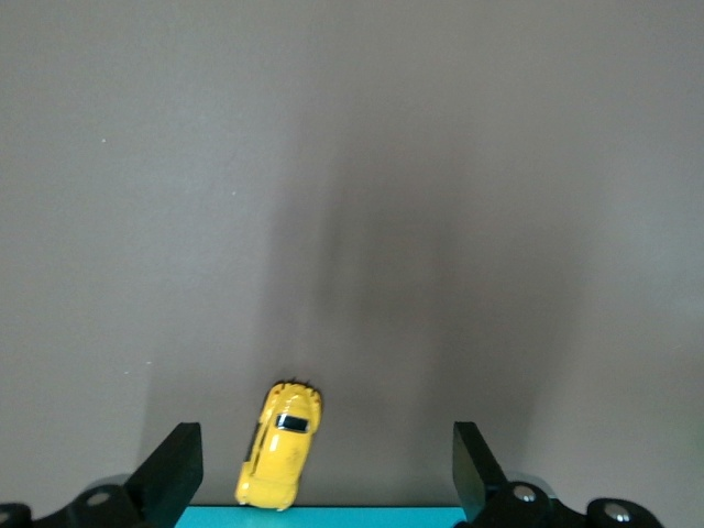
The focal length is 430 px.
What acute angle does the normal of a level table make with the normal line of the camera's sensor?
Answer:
approx. 13 degrees
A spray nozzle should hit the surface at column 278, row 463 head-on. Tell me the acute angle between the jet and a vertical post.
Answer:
approx. 9 degrees
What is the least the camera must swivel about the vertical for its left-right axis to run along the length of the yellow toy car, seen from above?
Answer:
approx. 71 degrees
